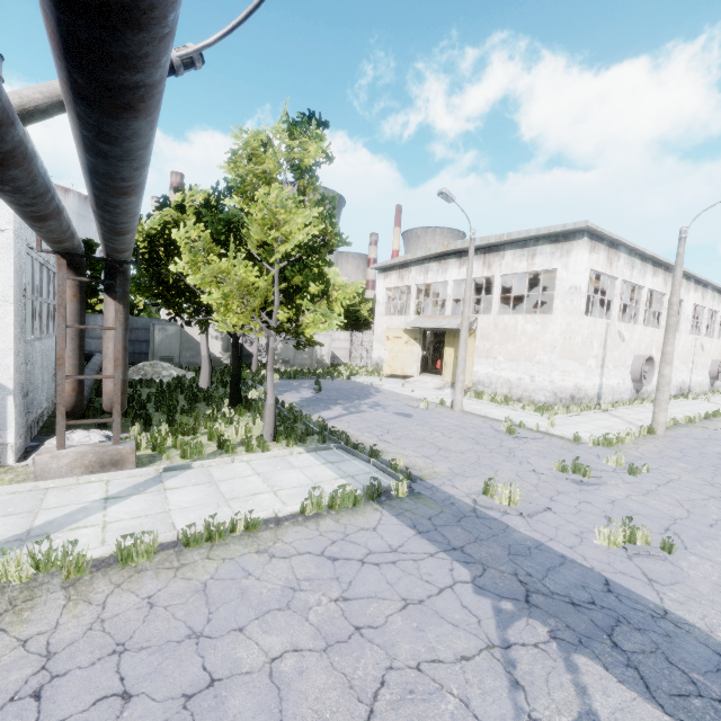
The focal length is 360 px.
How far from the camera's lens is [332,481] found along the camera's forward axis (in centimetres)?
859

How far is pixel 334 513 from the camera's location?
7.09m

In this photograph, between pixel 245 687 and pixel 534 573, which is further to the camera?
pixel 534 573

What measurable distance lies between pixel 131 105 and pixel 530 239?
23.7 metres

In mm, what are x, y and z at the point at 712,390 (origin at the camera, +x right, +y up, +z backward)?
(34668, -2940, -35500)

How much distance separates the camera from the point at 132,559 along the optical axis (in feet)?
17.0

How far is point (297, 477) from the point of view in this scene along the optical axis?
28.4 ft

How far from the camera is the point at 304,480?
8492 mm

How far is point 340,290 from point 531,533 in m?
7.62

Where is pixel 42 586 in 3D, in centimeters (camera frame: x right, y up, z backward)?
(-413, -293, -468)

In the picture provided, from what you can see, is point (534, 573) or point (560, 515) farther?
point (560, 515)

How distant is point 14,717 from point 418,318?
28.0 metres

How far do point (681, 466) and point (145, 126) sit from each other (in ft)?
51.4

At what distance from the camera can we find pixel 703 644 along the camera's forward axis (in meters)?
4.45

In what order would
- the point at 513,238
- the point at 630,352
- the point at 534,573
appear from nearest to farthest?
1. the point at 534,573
2. the point at 513,238
3. the point at 630,352

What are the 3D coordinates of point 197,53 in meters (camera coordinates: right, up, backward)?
(-2.13, 4.01, -4.71)

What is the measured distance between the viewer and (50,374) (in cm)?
1252

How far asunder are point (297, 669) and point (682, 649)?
15.1 feet

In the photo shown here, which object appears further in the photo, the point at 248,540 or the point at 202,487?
the point at 202,487

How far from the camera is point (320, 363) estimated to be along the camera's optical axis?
32906 millimetres

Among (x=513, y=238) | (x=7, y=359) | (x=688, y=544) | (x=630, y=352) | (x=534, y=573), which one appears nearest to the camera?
(x=534, y=573)

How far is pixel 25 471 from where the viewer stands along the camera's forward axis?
8.01 metres

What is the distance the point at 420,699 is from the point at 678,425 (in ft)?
71.2
